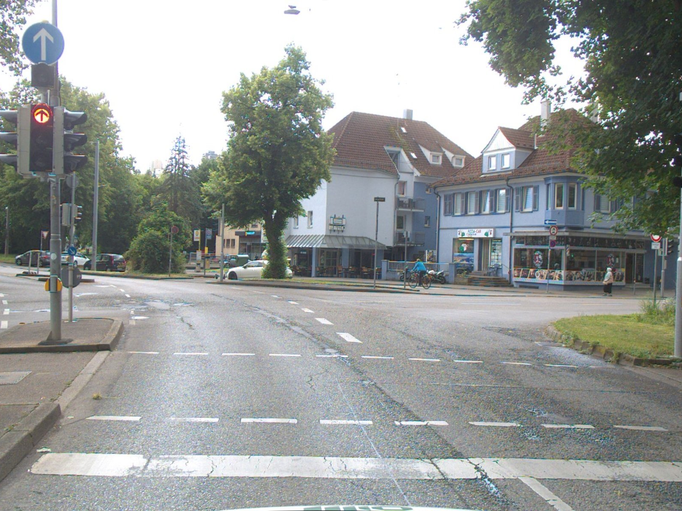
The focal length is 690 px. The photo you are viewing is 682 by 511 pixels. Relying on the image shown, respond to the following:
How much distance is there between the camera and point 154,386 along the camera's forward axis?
760cm

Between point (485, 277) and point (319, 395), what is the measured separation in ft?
138

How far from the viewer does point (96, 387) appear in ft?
24.1

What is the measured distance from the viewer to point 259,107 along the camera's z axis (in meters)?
33.2

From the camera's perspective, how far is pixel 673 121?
12.9 metres

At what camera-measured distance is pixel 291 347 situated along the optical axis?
11125 millimetres

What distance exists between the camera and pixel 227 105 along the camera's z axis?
3556 cm

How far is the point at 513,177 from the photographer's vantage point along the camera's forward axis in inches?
1851

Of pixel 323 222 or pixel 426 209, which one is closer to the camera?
pixel 323 222

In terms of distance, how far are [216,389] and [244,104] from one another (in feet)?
98.8

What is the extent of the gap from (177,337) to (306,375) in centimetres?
420

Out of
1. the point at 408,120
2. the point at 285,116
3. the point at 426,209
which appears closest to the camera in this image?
the point at 285,116

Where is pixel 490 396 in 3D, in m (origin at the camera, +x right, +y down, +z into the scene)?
(1.68, 1.50, 7.77)

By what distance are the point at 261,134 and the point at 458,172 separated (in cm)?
2535

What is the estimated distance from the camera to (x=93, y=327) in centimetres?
1234

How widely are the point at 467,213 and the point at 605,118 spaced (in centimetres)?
3484

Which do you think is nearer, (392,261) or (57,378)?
(57,378)

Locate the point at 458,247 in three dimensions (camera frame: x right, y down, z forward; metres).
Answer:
(9.09, -0.58, 53.87)

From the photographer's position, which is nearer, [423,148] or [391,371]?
[391,371]

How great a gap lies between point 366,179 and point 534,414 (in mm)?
51924

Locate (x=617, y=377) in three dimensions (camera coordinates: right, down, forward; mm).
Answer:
(3823, 1612, 9636)

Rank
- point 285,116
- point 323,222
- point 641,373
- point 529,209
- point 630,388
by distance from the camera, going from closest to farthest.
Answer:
point 630,388, point 641,373, point 285,116, point 529,209, point 323,222

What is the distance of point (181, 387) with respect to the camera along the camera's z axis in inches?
299
